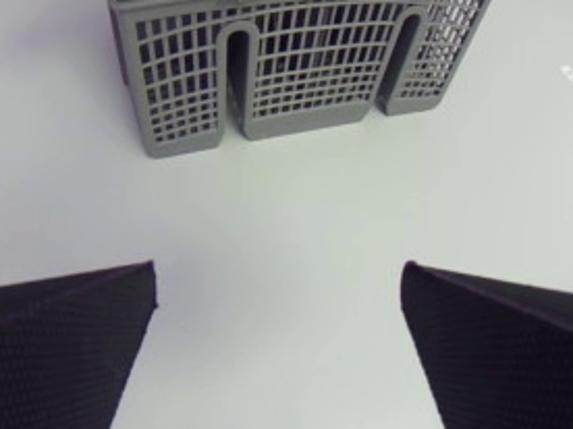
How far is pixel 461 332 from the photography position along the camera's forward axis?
0.082 m

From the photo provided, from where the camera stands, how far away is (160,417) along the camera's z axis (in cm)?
21.2

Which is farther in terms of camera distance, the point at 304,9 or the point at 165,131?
the point at 165,131

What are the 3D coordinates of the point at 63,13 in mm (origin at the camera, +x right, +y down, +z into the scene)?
(-192, -166, 343)

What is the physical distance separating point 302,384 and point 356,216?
0.343 feet

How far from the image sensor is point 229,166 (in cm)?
28.6

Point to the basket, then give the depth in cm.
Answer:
(293, 32), 22.3 cm

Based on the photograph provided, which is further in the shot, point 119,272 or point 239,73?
point 239,73

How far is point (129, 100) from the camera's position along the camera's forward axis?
303 millimetres

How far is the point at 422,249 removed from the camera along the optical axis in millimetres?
273

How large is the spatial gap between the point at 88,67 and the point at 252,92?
0.483 ft

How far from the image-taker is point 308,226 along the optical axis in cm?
27.3

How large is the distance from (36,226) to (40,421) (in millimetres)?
225

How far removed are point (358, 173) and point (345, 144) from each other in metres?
0.024

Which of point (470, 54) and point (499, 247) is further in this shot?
point (470, 54)

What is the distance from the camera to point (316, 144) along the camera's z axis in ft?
0.993

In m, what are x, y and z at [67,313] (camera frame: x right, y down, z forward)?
(-0.033, 0.016, 0.066)

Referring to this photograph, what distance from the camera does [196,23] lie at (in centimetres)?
20.0
